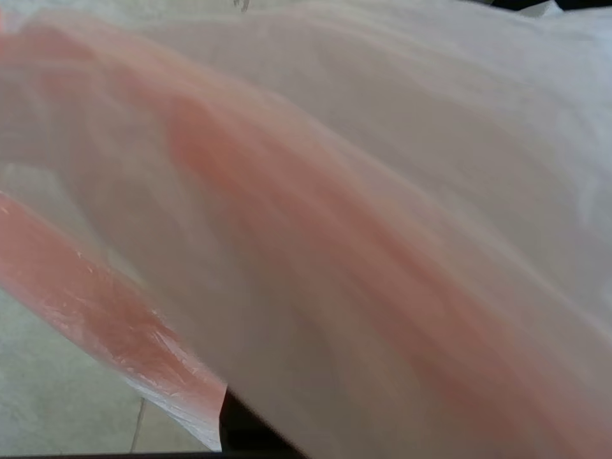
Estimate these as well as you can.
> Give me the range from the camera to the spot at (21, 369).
36.5 cm
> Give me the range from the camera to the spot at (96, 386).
39.3 cm
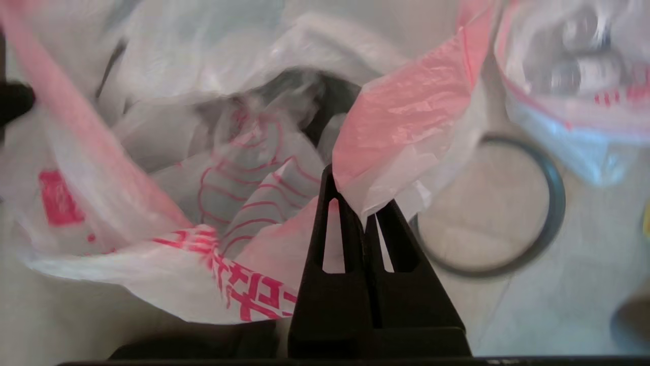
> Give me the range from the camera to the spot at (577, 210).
54.8 cm
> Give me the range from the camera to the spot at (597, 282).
58.6 cm
